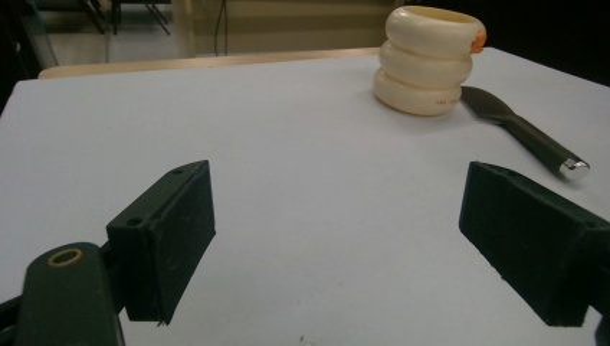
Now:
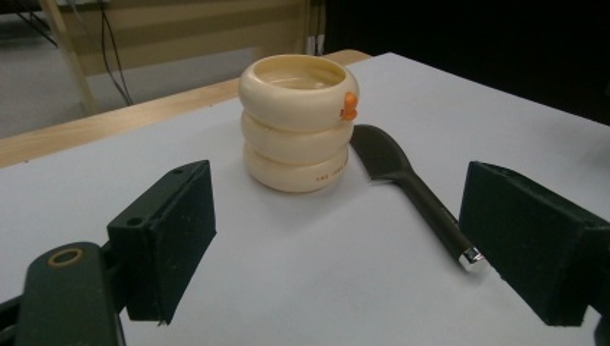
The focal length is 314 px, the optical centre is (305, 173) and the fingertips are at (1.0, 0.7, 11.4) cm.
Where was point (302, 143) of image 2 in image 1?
[432, 68]
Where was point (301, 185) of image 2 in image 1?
[421, 106]
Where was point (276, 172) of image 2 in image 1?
[403, 92]
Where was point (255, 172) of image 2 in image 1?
[381, 93]
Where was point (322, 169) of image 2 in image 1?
[442, 95]
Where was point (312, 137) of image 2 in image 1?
[441, 65]
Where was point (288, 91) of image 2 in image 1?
[432, 21]
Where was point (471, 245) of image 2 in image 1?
[572, 158]
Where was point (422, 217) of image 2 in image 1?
[522, 145]
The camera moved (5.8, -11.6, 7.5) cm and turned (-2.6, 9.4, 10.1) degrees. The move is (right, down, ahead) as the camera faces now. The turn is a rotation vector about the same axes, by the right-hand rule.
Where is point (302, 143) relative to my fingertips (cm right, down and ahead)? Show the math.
Match in image 1: (432, 68)
Lens distortion: small
With the camera's turn undone = (432, 68) rotated by (2.6, -9.4, -10.1) degrees = (357, 41)
Shift in y = 41 − 143 = -102 px
Pixels from centre = 41 − 173 = -132 px
Depth = (focal length × move down − pixels from centre × move ahead) ÷ shift = (314 × (-11.6) − (-132) × 7.5) ÷ (-102) = (-3642.4 − (-990)) ÷ (-102) = -2652.4 ÷ (-102) = 26.0 cm
Right of the camera = (x − centre x) × depth ÷ focal length = (302 − 305) × 26.0 ÷ 314 = -0.2 cm
Down from the camera = (y − centre y) × depth ÷ focal length = (143 − 173) × 26.0 ÷ 314 = -2.5 cm
Offset = (right, down, depth) − fingertips = (-0.2, -2.5, 26.0) − (1.0, 0.7, 11.4) = (-1.2, -3.2, 14.6) cm
Would the fingertips close on that exact spot? no
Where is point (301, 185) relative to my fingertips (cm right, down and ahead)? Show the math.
Match in image 1: (421, 106)
Lens distortion: small
With the camera's turn undone = (421, 106) rotated by (2.6, -9.4, -10.1) degrees = (352, 80)
Shift in y = 80 − 185 = -105 px
Pixels from centre = 80 − 173 = -93 px
Depth = (focal length × move down − pixels from centre × move ahead) ÷ shift = (314 × (-11.6) − (-93) × 7.5) ÷ (-105) = (-3642.4 − (-697.5)) ÷ (-105) = -2944.9 ÷ (-105) = 28.0 cm
Right of the camera = (x − centre x) × depth ÷ focal length = (301 − 305) × 28.0 ÷ 314 = -0.4 cm
Down from the camera = (y − centre y) × depth ÷ focal length = (185 − 173) × 28.0 ÷ 314 = 1.1 cm
Offset = (right, down, depth) − fingertips = (-0.4, 1.1, 28.0) − (1.0, 0.7, 11.4) = (-1.4, 0.4, 16.6) cm
Would the fingertips close on that exact spot? no
